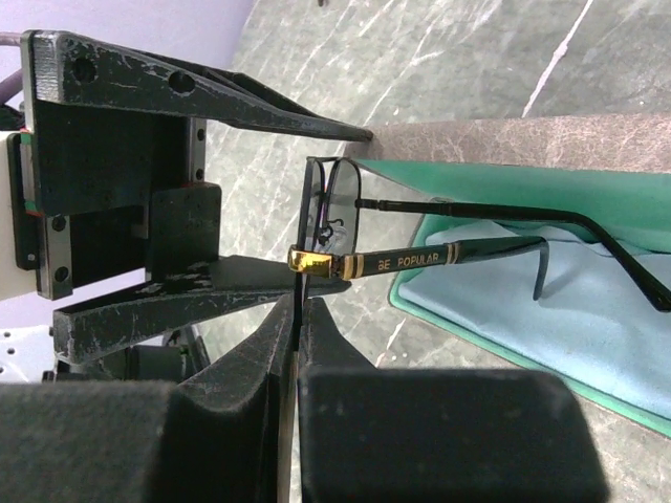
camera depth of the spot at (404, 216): 29.5 cm
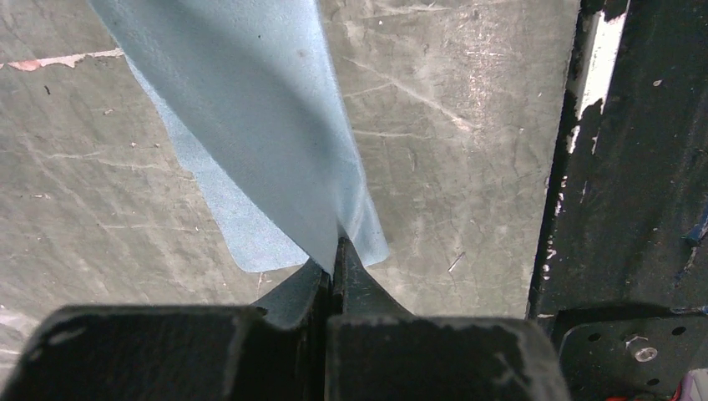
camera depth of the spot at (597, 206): 15.0 cm
